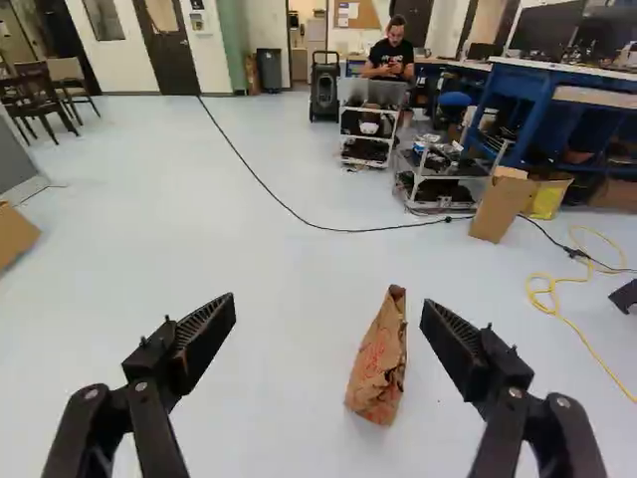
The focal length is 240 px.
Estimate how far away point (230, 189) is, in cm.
209.4
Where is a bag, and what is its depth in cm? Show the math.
Pixel: (377, 363)
Edge pixels: (365, 418), (405, 290)
Apparent span = √((405 - 365)² + (418 - 290)²) = 134 px
True span ≈ 46.0 cm
Distance = focal length × true span / apparent span = 240 × 46.0 / 134 = 82.4 cm
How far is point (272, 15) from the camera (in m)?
5.037
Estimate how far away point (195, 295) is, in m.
1.229
